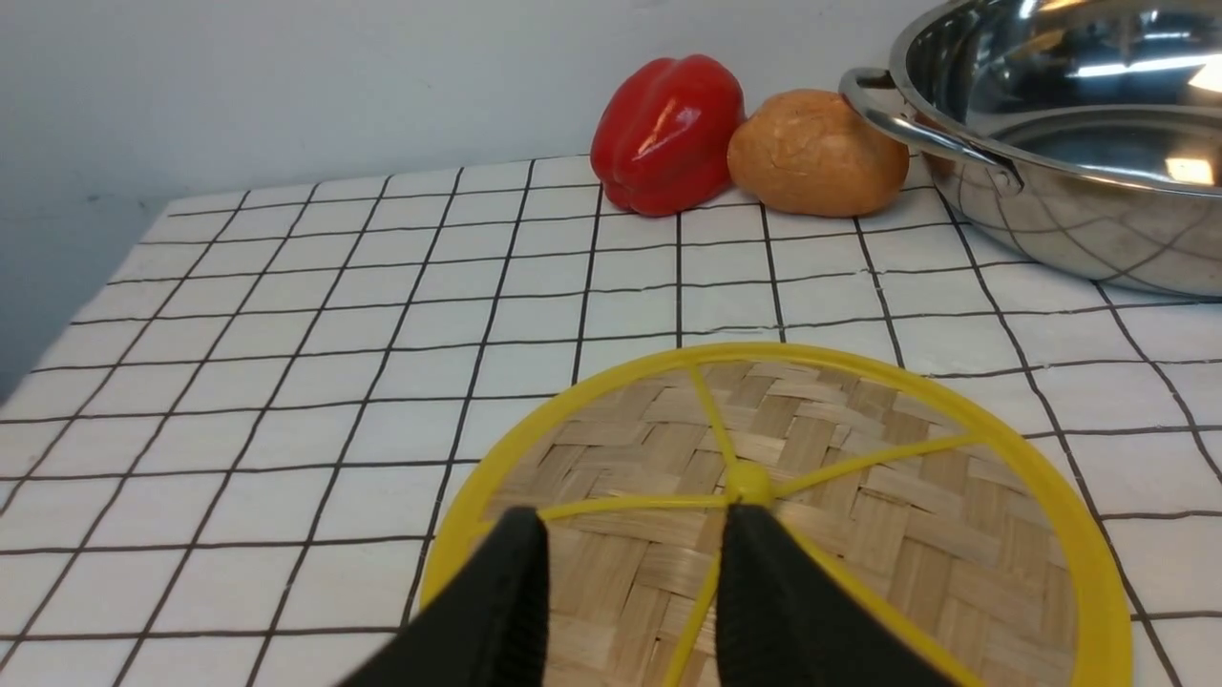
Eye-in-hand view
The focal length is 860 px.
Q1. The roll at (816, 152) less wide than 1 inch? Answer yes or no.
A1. No

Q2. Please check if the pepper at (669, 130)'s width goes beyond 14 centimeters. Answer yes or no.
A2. No

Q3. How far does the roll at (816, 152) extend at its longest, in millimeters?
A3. Roughly 90 millimeters at its longest.

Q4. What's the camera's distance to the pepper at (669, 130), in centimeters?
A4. Somewhere near 44.2 centimeters.

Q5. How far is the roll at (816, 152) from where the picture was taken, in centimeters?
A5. Roughly 41.5 centimeters from the viewpoint.

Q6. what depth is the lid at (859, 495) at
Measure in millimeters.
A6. It's roughly 269 millimeters from the lens.

